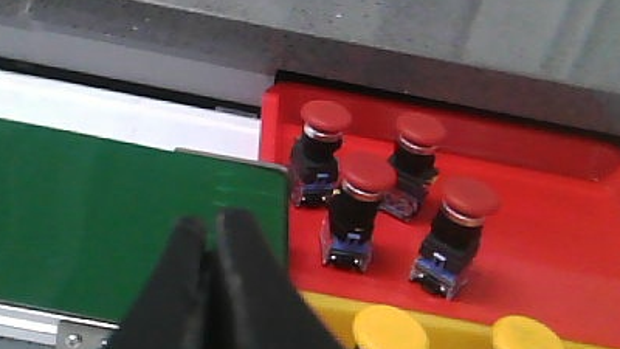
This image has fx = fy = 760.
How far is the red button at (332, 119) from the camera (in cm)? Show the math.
Physical size: about 3.5 cm
Edge pixels: (305, 105), (348, 127)
Size in the image = sqrt((348 - 305)^2 + (127 - 105)^2) = 48 px
Depth = focal length * physical size / size in the image = 760 * 3.5 / 48 = 55.4 cm
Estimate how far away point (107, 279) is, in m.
0.388
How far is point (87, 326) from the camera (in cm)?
36.4
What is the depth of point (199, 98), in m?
0.693
